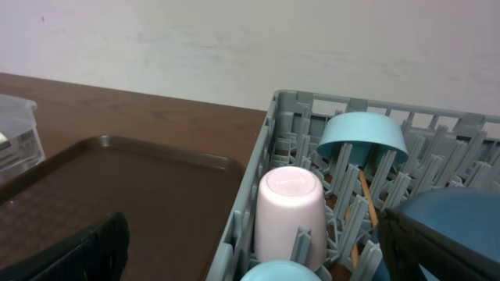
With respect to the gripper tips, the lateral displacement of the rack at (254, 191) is 0.6cm right.
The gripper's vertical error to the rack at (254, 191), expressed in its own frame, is 7.4cm down.
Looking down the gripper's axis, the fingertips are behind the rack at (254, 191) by 12.7cm.
